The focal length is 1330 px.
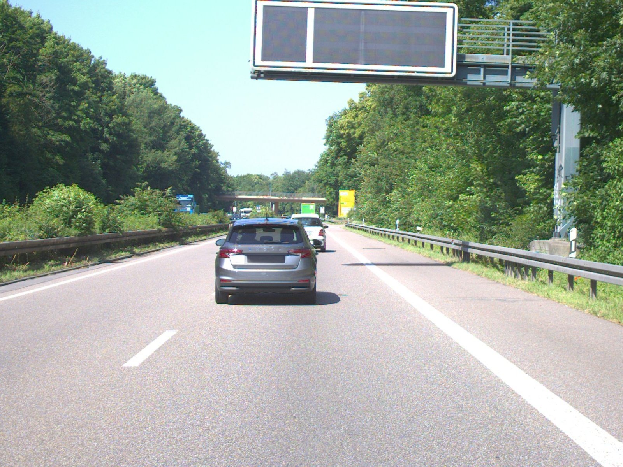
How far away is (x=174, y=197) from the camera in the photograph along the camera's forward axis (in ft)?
217

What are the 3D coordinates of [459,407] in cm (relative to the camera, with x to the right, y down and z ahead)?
(117, 136, 1053)

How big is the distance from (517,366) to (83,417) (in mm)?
5048

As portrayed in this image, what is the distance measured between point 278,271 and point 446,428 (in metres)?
11.5

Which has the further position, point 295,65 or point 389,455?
point 295,65

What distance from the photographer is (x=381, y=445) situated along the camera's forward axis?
869 centimetres

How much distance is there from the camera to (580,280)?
82.1 feet

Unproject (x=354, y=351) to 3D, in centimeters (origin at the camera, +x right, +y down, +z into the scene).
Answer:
(47, 128, 1458)

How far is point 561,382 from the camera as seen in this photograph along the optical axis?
12.1m

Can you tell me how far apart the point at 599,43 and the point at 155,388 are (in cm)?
1971

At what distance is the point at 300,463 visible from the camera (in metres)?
8.08

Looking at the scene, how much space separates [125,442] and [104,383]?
3065mm

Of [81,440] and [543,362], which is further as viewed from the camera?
[543,362]

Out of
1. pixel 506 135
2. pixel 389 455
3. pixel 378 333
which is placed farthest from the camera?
pixel 506 135

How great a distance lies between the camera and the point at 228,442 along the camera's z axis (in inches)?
349

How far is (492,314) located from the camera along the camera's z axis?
20100 mm

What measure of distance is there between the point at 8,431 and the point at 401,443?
8.81 ft

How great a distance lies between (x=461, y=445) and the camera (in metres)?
8.83

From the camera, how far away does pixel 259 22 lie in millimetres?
36220

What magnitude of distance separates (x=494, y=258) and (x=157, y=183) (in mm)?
29504

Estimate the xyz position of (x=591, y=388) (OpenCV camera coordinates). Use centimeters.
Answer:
(245, 136, 1168)

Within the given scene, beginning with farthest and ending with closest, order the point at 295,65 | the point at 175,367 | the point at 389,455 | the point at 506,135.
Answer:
1. the point at 506,135
2. the point at 295,65
3. the point at 175,367
4. the point at 389,455

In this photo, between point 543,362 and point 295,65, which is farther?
point 295,65
